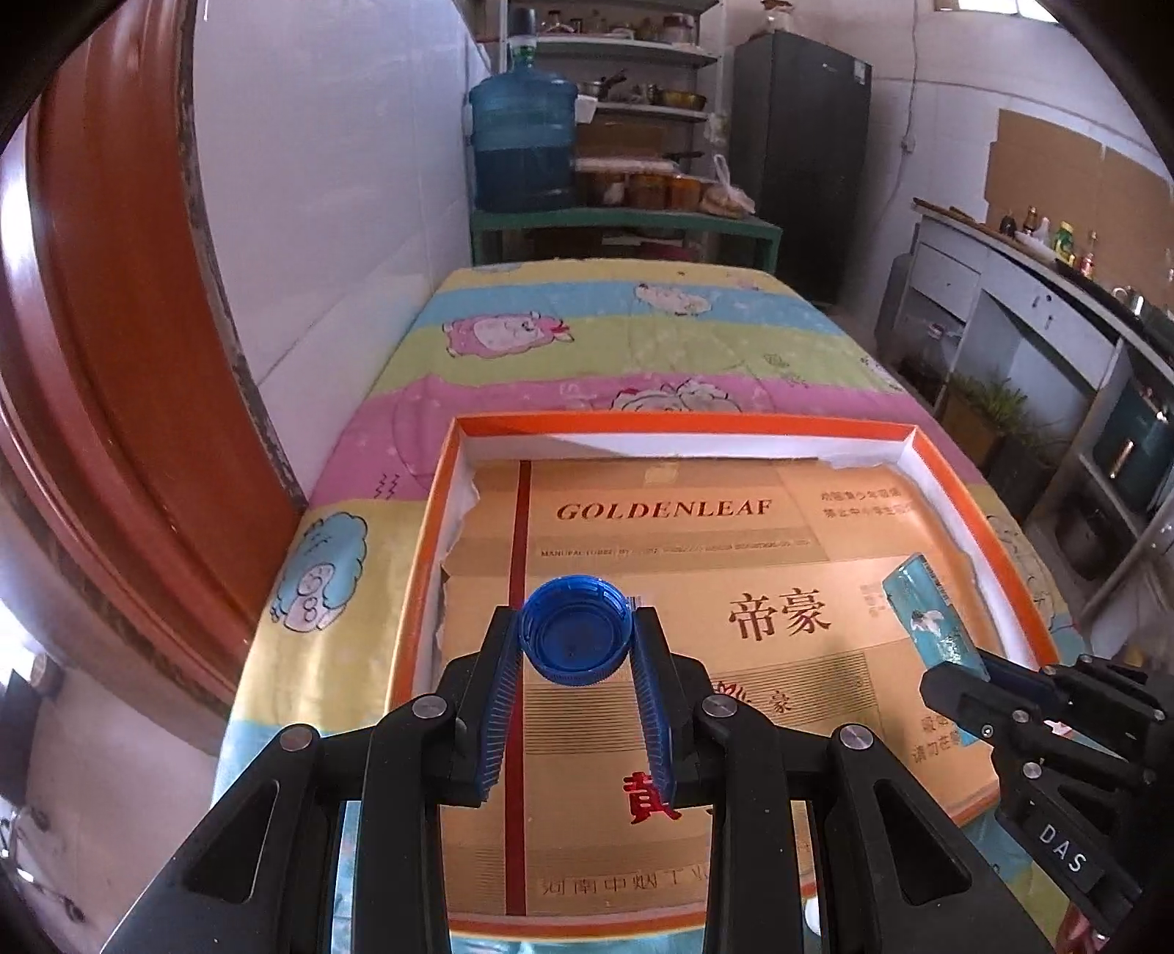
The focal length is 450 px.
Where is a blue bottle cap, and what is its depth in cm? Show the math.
Pixel: (577, 621)
Endpoints: (575, 575), (575, 685)
Size in pixels = 685 − 575 = 110 px
Real size ≈ 3.0 cm
Distance from the camera = focal length × real size / size in pixels = 450 × 3.0 / 110 = 12.3 cm
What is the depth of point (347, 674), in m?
0.161
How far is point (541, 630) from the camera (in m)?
0.118
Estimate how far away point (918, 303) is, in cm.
113.7
